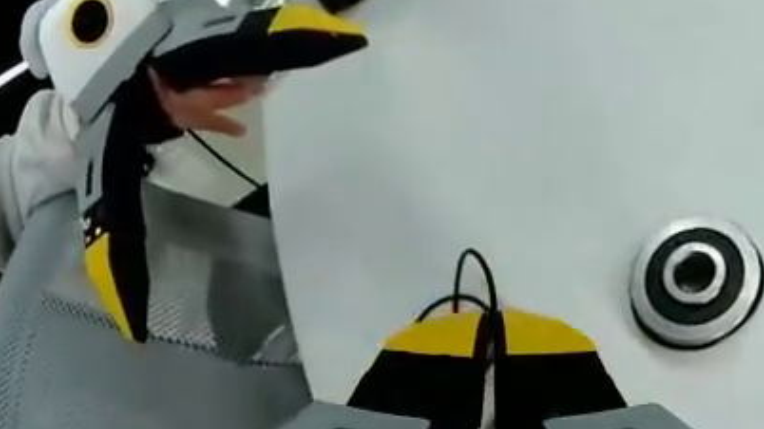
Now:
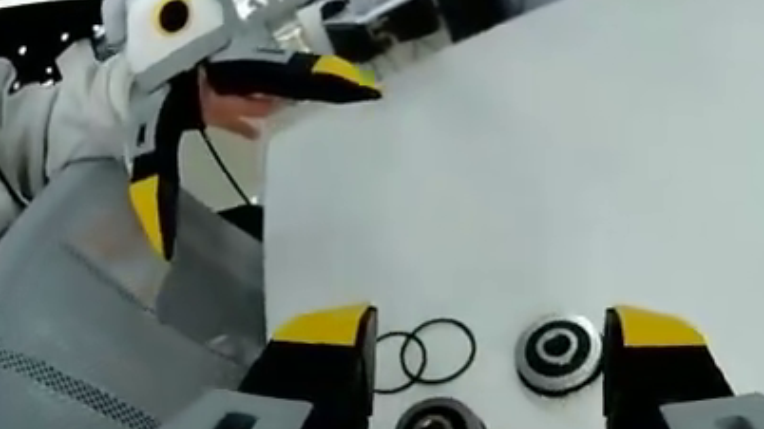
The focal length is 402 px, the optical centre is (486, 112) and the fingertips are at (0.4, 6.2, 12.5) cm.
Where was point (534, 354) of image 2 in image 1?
[660, 287]
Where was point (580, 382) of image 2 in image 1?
[735, 323]
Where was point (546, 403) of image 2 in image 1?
[685, 357]
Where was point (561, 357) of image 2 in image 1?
[704, 291]
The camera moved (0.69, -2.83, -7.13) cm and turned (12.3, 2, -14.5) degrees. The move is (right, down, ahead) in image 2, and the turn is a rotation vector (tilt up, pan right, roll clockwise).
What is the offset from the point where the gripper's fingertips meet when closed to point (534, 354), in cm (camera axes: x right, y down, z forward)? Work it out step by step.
Same point in image 1: (660, 287)
Lens distortion: too large to triangulate
Depth by eye ≈ 16.0 cm
Right of the camera ≈ 2.3 cm
Down from the camera ≈ 11.2 cm
Offset = (right, down, depth) − fingertips = (2.3, 11.2, 16.0) − (0.4, 6.2, 12.5) = (1.9, 5.0, 3.5) cm
Is that point where the fingertips would close? no
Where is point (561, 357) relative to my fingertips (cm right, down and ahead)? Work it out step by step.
Same point in image 1: (704, 291)
Lens distortion: too large to triangulate
Depth by eye ≈ 15.3 cm
Right of the camera ≈ 3.4 cm
Down from the camera ≈ 11.0 cm
Offset = (right, down, depth) − fingertips = (3.4, 11.0, 15.3) − (0.4, 6.2, 12.5) = (3.0, 4.8, 2.8) cm
Is that point where the fingertips would close? no
